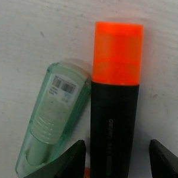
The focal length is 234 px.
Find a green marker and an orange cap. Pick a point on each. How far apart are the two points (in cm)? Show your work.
Green marker: at (51, 119), depth ≈ 13.9 cm
Orange cap: at (117, 54), depth ≈ 12.3 cm
Gap in the image plane ≈ 5.3 cm
Depth gap = 13.9 - 12.3 = 1.6 cm
Distance = sqrt(gap in the image plane^2 + depth gap^2) = sqrt(5.3^2 + 1.6^2) = 5.5 cm
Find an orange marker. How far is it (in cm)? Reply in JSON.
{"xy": [115, 109], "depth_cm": 12.9}
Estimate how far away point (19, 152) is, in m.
0.161
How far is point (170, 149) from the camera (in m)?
0.151
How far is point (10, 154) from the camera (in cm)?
16.2
